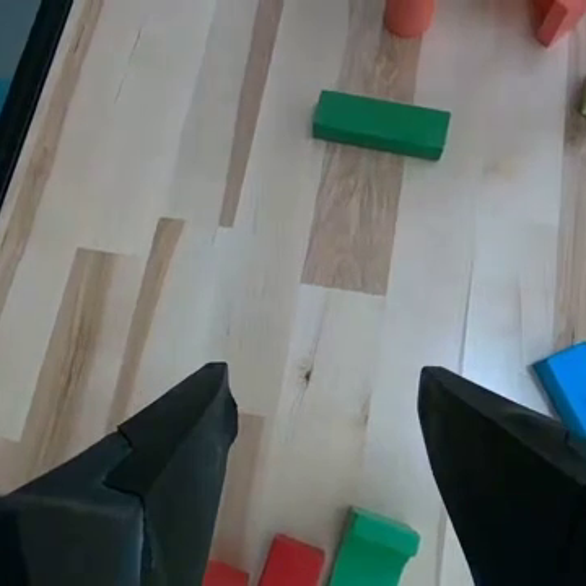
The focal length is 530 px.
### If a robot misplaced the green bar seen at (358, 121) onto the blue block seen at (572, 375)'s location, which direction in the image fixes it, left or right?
left

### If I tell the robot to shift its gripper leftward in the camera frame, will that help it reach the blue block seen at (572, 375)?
no

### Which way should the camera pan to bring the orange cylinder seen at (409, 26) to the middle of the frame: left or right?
right

